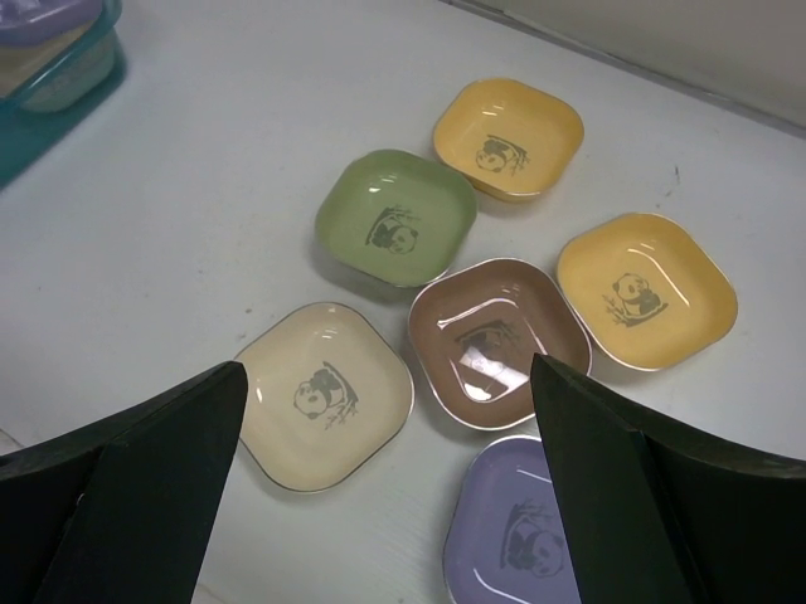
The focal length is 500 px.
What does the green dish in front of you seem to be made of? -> It seems to be made of a smooth, glossy material such as plastic or melamine.
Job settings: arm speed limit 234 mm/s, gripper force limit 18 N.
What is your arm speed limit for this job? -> Your arm speed limit for this job is 234 mm/s.
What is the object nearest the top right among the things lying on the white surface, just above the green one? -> A yellow plate with a panda print
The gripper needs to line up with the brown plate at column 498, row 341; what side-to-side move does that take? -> Right 3.6 inches
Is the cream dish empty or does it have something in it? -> Empty
